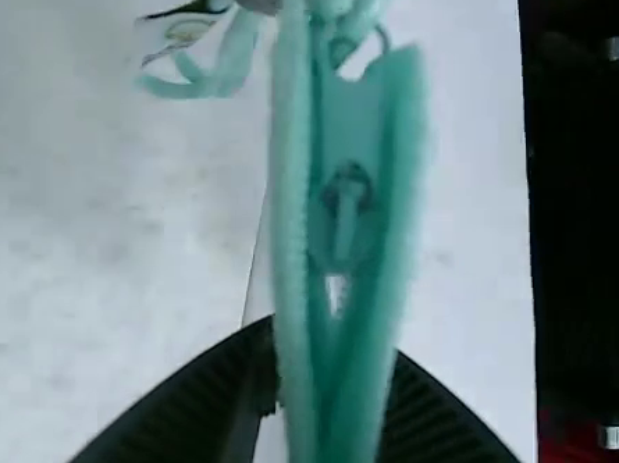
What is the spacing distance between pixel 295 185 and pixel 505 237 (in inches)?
16.09

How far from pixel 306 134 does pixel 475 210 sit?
0.379 m

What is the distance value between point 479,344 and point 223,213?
23.1 centimetres

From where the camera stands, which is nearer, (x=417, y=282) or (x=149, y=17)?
(x=149, y=17)

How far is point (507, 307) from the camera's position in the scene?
483 millimetres

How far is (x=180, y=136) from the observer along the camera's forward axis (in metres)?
0.339

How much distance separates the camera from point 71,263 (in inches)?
12.20

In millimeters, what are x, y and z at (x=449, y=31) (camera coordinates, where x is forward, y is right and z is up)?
(450, 101, 144)

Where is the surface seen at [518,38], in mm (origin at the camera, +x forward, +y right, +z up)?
(489, 164, 152)

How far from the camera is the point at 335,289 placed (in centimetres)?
10.5

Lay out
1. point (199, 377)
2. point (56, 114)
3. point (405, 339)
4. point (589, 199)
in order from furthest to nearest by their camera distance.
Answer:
point (589, 199)
point (405, 339)
point (56, 114)
point (199, 377)

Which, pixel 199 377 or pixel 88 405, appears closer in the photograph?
pixel 199 377

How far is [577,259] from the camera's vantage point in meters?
0.730

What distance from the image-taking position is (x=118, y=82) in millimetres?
322

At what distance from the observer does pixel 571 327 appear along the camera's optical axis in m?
0.759

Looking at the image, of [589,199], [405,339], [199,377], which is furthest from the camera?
[589,199]

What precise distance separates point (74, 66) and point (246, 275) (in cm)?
14.1

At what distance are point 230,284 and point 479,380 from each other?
8.70 inches

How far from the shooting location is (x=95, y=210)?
0.316 meters

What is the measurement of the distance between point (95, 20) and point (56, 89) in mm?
41

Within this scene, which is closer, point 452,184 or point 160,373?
point 160,373

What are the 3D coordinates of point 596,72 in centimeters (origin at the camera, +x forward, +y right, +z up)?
(70.6, 32.7, 18.1)

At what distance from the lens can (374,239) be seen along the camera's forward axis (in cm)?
10.3
